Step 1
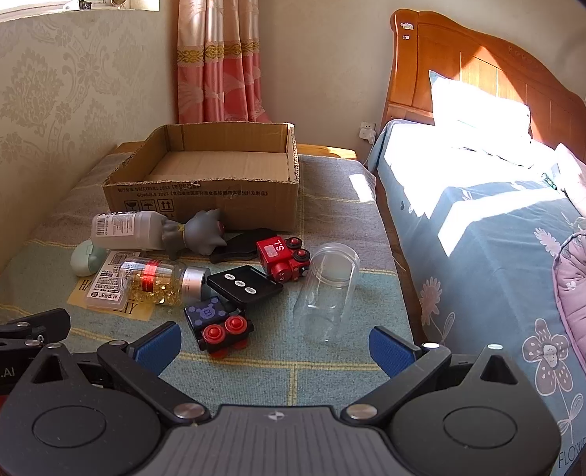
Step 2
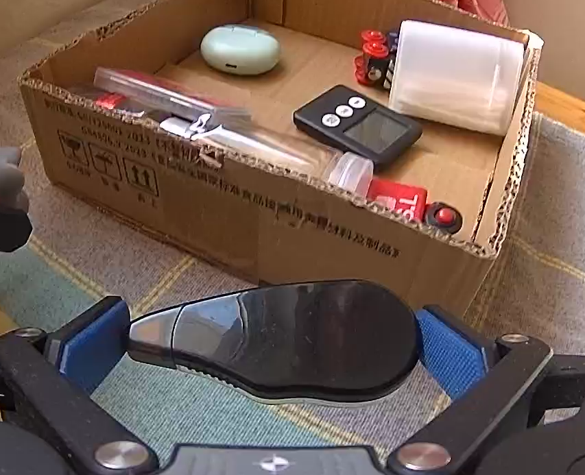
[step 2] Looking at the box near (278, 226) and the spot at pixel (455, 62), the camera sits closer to the box near (278, 226).
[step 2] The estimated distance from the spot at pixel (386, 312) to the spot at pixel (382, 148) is 18.5 cm.
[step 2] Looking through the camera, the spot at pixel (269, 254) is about 23.7 cm away.
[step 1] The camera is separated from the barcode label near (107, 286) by 28.1 cm.
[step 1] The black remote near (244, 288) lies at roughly 28.1 cm from the camera.
